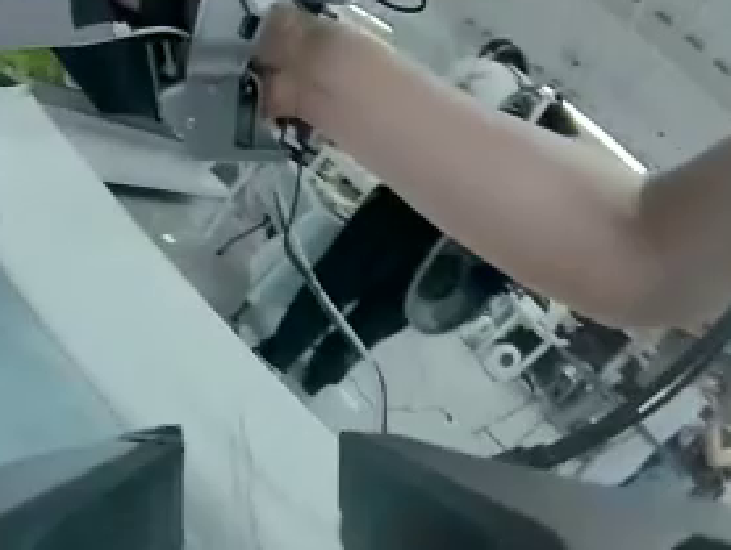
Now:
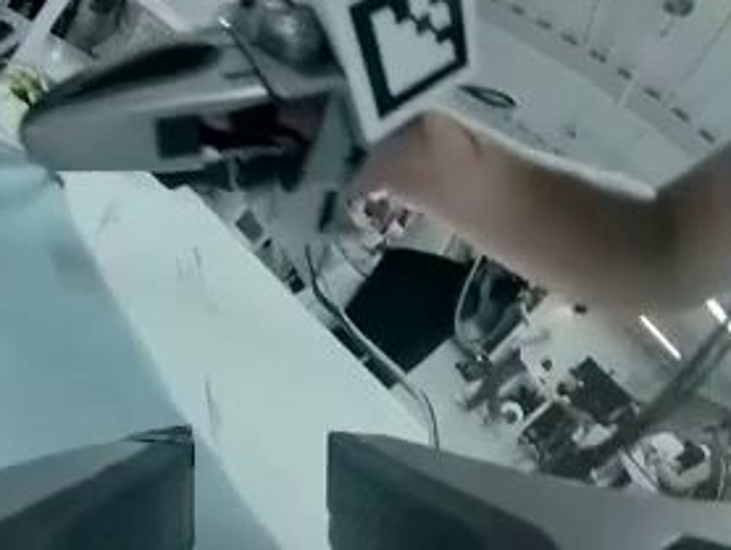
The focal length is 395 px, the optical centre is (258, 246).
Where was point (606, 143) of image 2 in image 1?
[611, 73]
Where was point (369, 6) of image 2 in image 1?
moved
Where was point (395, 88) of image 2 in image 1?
moved
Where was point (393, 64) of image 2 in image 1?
moved
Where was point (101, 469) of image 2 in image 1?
on the gripper
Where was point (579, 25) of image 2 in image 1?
out of view
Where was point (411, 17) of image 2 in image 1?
moved
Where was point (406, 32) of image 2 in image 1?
moved
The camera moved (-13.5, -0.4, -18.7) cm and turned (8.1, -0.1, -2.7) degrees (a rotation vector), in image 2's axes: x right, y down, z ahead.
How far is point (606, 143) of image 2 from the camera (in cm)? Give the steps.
Same point in image 1: (611, 73)
Lens distortion: too large to triangulate
Estimated depth ≈ 292.5 cm
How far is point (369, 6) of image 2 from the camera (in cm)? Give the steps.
Same point in image 1: it moved, so can't triangulate
Estimated depth ≈ 12.1 cm
